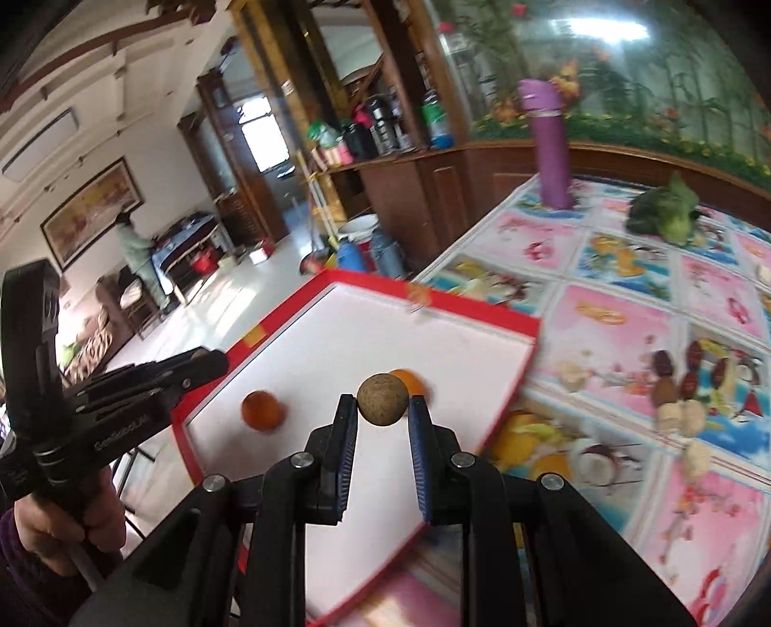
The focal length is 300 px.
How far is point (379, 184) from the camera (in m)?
1.52
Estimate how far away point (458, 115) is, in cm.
112.5
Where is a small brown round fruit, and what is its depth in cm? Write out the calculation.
Pixel: (381, 397)
Endpoints: (364, 418), (401, 380)
Apparent span = √((401 − 364)² + (418 − 380)²) = 53 px
Actual span ≈ 2.2 cm
Depth = focal length × actual span ÷ apparent span = 300 × 2.2 ÷ 53 = 12.5 cm
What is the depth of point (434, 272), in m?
0.34
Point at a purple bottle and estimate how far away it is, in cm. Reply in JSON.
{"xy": [539, 96], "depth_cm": 29.7}
